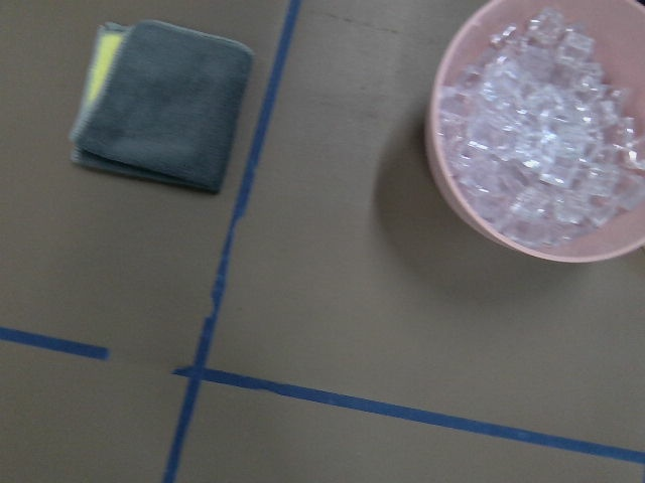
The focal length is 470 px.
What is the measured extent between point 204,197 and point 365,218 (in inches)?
5.33

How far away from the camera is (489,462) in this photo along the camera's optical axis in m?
0.387

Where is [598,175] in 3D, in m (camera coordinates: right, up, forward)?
(0.217, 0.051, 0.368)

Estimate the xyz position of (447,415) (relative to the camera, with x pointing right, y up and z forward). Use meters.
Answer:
(0.103, -0.146, 0.387)

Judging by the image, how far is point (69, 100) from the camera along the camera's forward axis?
0.382 meters

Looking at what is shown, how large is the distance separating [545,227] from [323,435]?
0.241 m

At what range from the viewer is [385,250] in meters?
0.394

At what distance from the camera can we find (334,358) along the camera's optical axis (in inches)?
15.06

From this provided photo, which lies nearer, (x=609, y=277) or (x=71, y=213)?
(x=71, y=213)

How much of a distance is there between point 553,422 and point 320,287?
0.750 ft

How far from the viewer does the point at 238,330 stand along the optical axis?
37.8 cm

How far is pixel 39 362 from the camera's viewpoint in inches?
14.33

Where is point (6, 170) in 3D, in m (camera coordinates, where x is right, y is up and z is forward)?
(-0.255, 0.056, 0.373)

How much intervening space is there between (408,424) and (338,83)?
294 millimetres

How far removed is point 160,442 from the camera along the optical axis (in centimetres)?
36.7

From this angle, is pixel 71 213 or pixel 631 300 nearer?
pixel 71 213

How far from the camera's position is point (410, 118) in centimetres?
40.5

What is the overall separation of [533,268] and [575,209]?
65 mm

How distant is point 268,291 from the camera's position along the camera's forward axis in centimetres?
38.3

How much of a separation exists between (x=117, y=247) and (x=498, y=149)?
1.030ft
